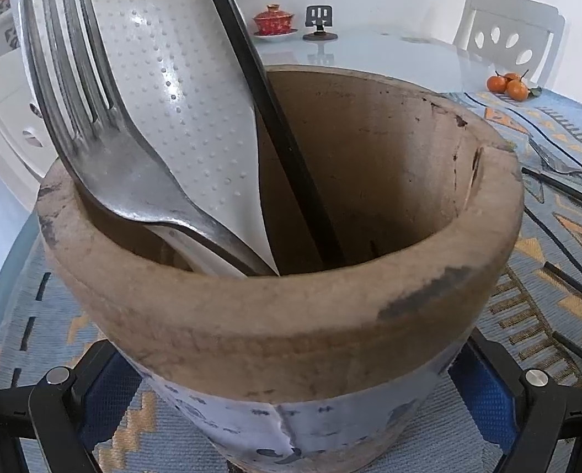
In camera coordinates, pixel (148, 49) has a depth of 7 centimetres.
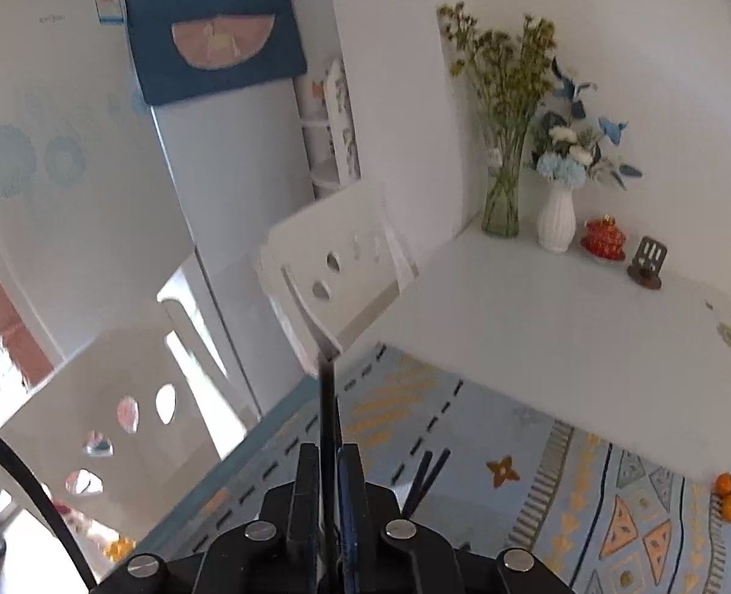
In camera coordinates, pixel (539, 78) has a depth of 66 centimetres.
